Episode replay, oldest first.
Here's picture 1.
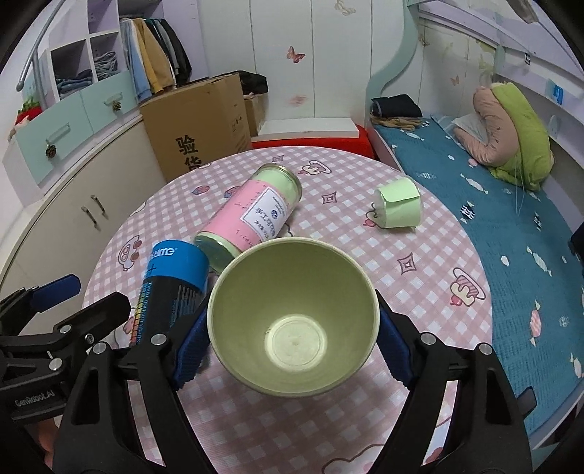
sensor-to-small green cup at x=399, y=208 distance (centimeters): 23.3
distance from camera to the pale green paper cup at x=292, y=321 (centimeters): 14.0
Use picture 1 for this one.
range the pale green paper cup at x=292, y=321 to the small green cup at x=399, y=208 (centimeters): 17.6
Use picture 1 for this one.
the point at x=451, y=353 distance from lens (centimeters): 6.1
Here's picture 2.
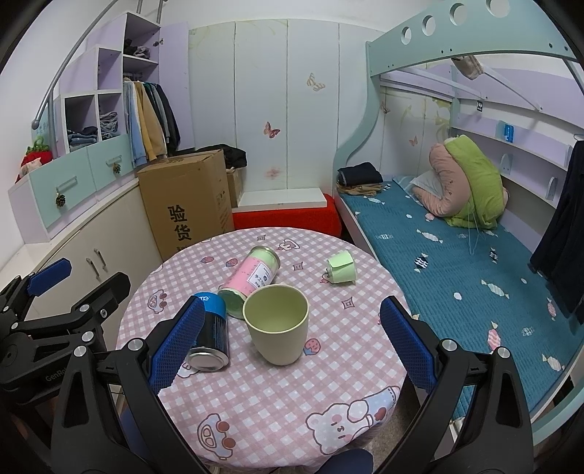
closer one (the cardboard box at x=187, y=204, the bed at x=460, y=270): bed
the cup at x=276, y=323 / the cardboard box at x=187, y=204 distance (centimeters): 101.1
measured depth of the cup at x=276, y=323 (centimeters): 31.3
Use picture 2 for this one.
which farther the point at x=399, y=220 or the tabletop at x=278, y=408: point at x=399, y=220
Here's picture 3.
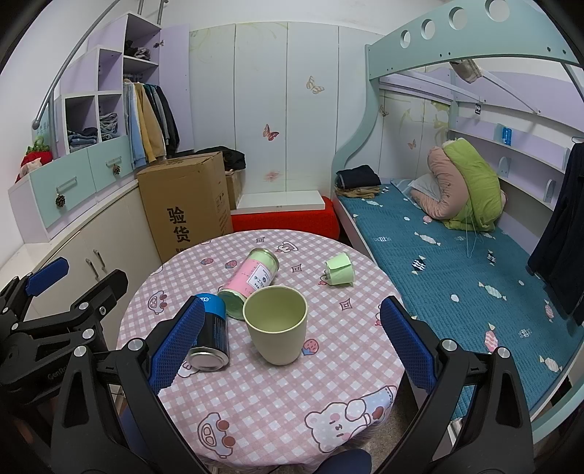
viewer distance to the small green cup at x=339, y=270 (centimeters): 41.8
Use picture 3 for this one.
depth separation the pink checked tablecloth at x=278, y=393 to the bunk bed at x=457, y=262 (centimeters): 65.1
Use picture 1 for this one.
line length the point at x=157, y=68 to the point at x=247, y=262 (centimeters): 137.3
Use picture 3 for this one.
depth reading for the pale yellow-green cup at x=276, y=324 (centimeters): 31.9
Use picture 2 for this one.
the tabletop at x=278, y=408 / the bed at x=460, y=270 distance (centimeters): 101.3
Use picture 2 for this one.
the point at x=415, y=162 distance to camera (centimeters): 175.7
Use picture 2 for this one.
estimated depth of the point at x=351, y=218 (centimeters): 141.6
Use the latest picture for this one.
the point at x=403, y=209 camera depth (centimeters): 145.1
